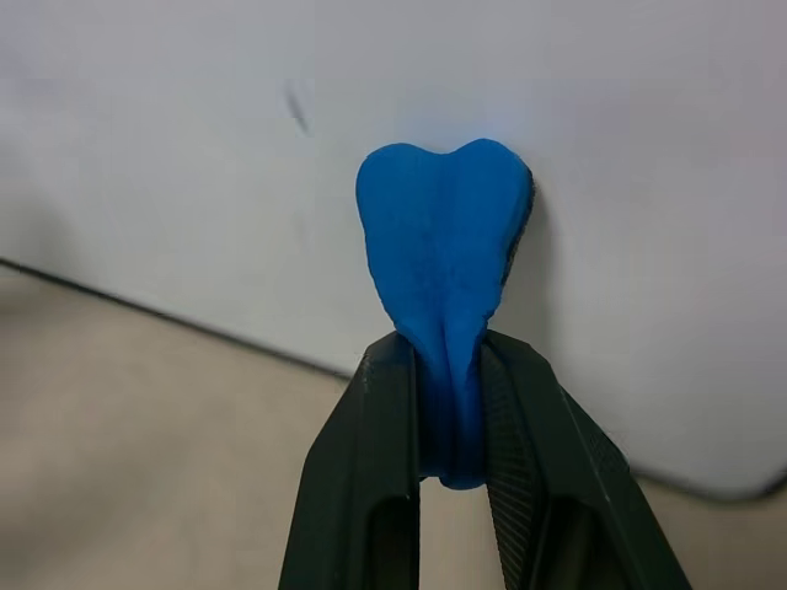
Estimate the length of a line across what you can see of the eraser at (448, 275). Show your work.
Real size ≈ 6.6 cm
Opposite edges: (442, 153), (461, 488)
Apparent size = √((461 - 442)² + (488 - 153)²) = 336 px
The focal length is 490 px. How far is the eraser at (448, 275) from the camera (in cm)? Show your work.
Depth = focal length × real size / apparent size = 490 × 6.6 / 336 = 9.6 cm
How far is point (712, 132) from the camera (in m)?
0.084
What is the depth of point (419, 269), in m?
0.098
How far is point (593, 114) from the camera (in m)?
0.090
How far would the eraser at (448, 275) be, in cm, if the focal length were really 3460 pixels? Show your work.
Depth = focal length × real size / apparent size = 3460 × 6.6 / 336 = 68.0 cm
